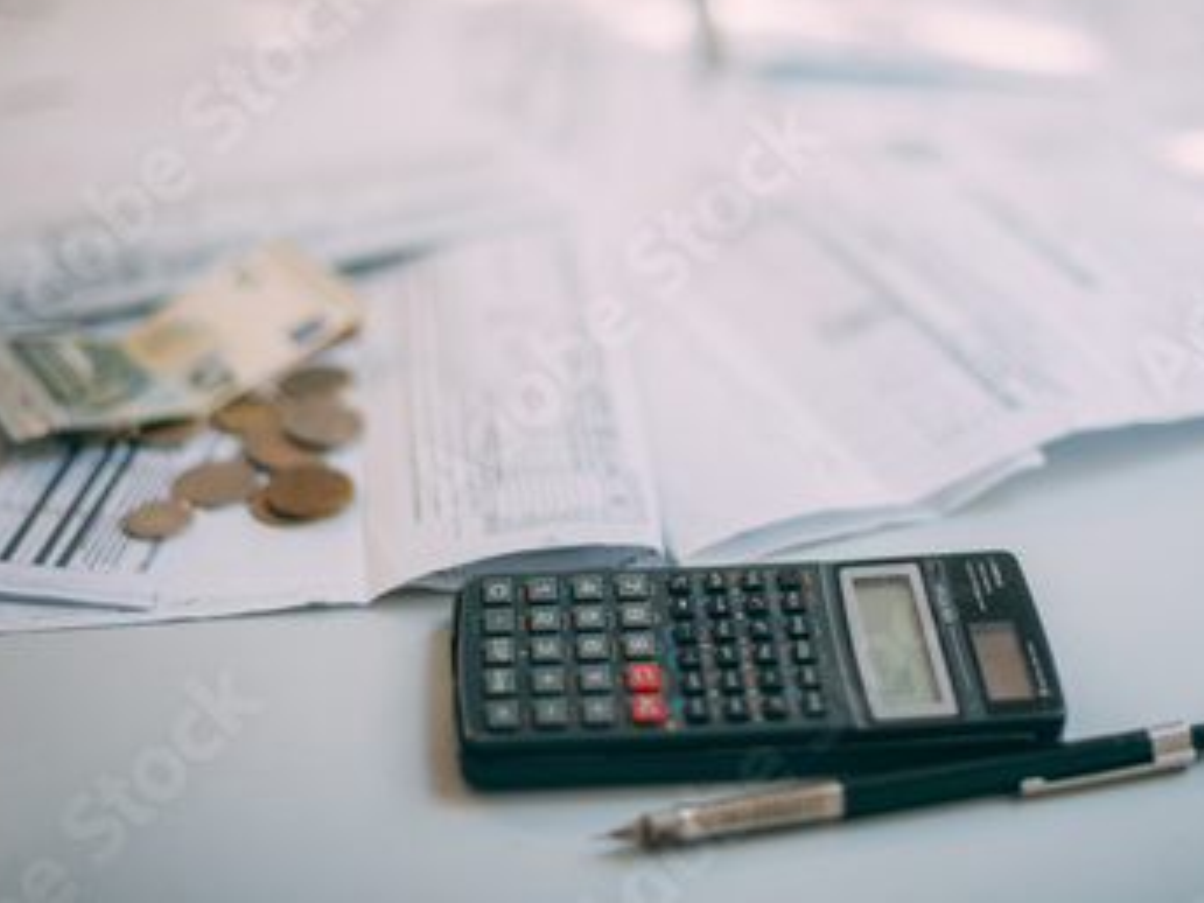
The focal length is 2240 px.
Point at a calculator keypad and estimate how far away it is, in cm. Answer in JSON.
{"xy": [649, 649], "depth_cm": 51.8}
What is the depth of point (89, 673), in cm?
52.5
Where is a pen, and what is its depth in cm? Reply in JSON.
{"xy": [932, 785], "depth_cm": 49.5}
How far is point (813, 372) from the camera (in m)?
0.615
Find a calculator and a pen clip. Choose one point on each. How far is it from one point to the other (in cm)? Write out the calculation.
Calculator: at (747, 670), depth ≈ 51.4 cm
Pen clip: at (1160, 764), depth ≈ 50.3 cm
Difference in the image plane ≈ 9.5 cm
Depth difference = 51.4 - 50.3 = 1.1 cm
Straight-line distance = √(difference in the image plane² + depth difference²) = √(9.5² + 1.1²) = 9.6 cm
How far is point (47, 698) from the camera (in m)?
0.518
